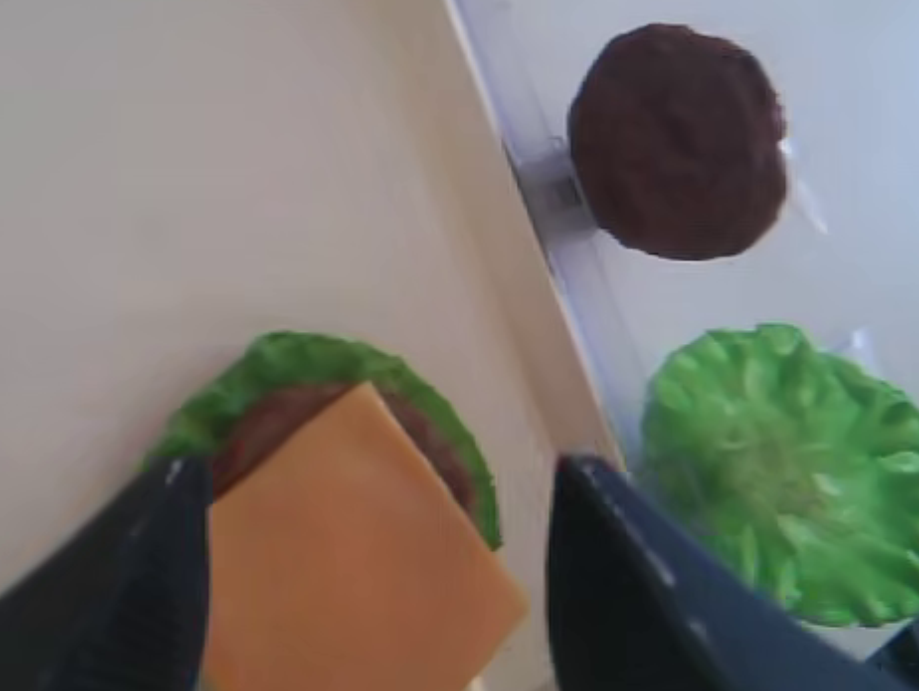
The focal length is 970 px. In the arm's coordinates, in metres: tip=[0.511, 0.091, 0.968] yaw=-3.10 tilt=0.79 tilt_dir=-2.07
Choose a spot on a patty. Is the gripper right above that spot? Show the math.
Patty: pixel (285, 411)
Going straight down, the gripper lands at: (72, 531)
Offset right in the picture ≈ 0.046 m
Offset up in the picture ≈ 0.031 m
Picture right, in the arm's axes = (cos(yaw), sin(yaw)) = (cos(-3.10), sin(-3.10)) = (-0.999, -0.042)
Picture up, in the arm's axes = (-sin(yaw), cos(yaw)) = (0.042, -0.999)
Move = offset right · picture right + offset up · picture up = 0.046 · (-0.999, -0.042) + 0.031 · (0.042, -0.999) = (-0.045, -0.033) m
Target = tip + move = (0.511, 0.091) + (-0.045, -0.033) = (0.466, 0.058) m
Distance to move = √((-0.045)² + (-0.033)²) = 0.056 m
Lined up (within 0.02 m)? 0.056 ≥ 0.02, so no
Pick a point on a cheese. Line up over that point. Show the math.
Cheese: pixel (365, 602)
Going straight down, the gripper lands at: (72, 531)
Offset right in the picture ≈ 0.068 m
Offset up in the picture ≈ -0.020 m
Picture right, in the arm's axes = (cos(yaw), sin(yaw)) = (cos(-3.10), sin(-3.10)) = (-0.999, -0.042)
Picture up, in the arm's axes = (-sin(yaw), cos(yaw)) = (0.042, -0.999)
Move = offset right · picture right + offset up · picture up = 0.068 · (-0.999, -0.042) + (-0.020) · (0.042, -0.999) = (-0.069, 0.017) m
Target = tip + move = (0.511, 0.091) + (-0.069, 0.017) = (0.442, 0.108) m
Distance to move = √((-0.069)² + 0.017²) = 0.071 m
Lined up already (within 0.02 m)? 0.071 ≥ 0.02, so no
